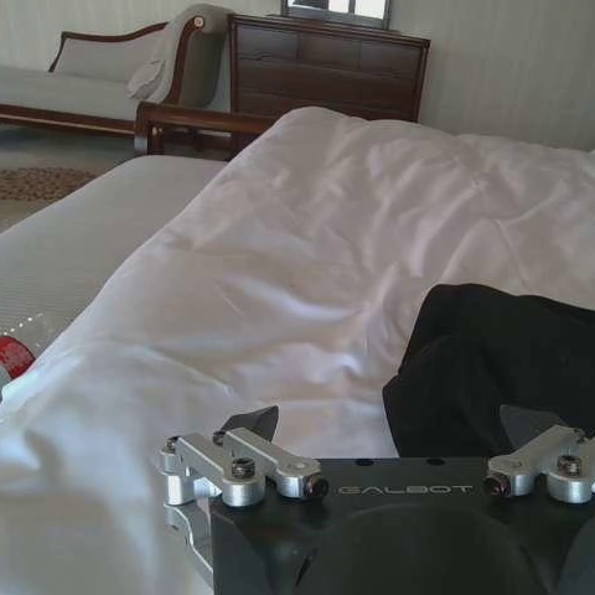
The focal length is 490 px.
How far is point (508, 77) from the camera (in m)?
3.257
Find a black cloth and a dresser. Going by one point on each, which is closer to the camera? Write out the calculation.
Black cloth: pixel (487, 347), depth ≈ 39.4 cm
Dresser: pixel (289, 62), depth ≈ 279.6 cm
Depths: 39.4 < 279.6
Answer: black cloth
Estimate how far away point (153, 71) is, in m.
2.708
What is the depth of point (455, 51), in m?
3.184
